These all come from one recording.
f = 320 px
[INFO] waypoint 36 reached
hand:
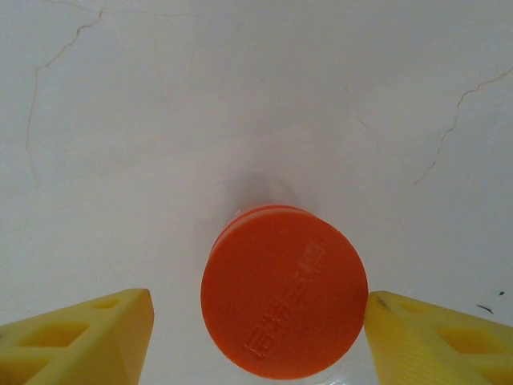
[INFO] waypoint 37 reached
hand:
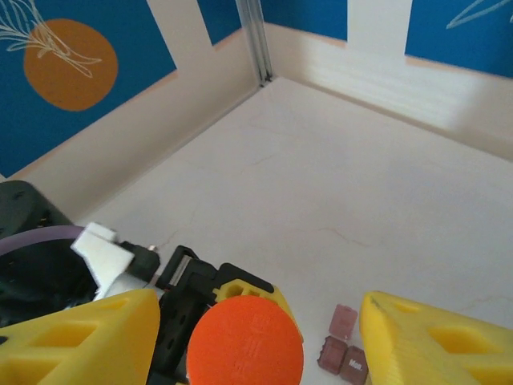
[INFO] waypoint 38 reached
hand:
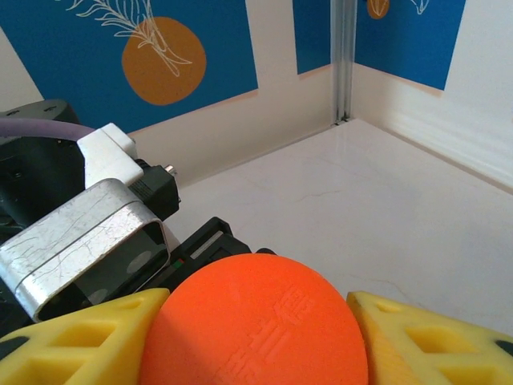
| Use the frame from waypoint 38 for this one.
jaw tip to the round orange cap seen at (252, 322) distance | 25 millimetres |
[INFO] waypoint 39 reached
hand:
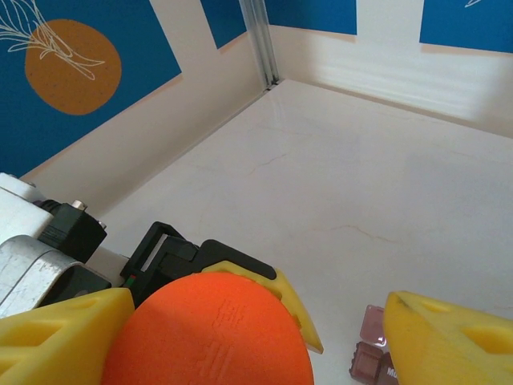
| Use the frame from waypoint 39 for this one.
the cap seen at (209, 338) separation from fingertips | 25 millimetres |
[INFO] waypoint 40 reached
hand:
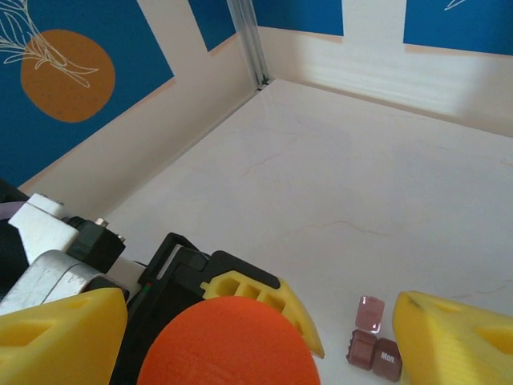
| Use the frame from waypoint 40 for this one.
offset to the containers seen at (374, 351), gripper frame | right by 133 millimetres, down by 249 millimetres, forward by 169 millimetres |
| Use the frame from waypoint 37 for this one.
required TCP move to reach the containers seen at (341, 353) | right by 102 millimetres, down by 274 millimetres, forward by 185 millimetres |
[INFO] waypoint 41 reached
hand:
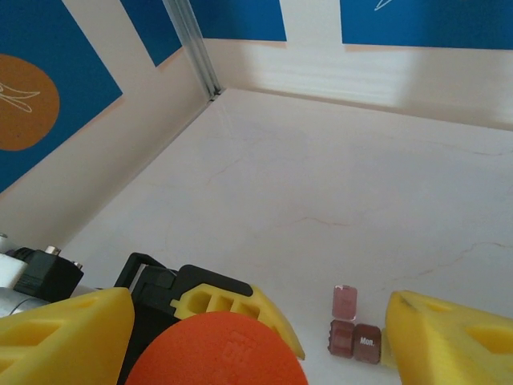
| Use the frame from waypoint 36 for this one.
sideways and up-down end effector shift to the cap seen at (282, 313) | right by 7 millimetres, down by 3 millimetres |
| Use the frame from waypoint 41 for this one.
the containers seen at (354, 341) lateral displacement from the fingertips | right by 112 millimetres |
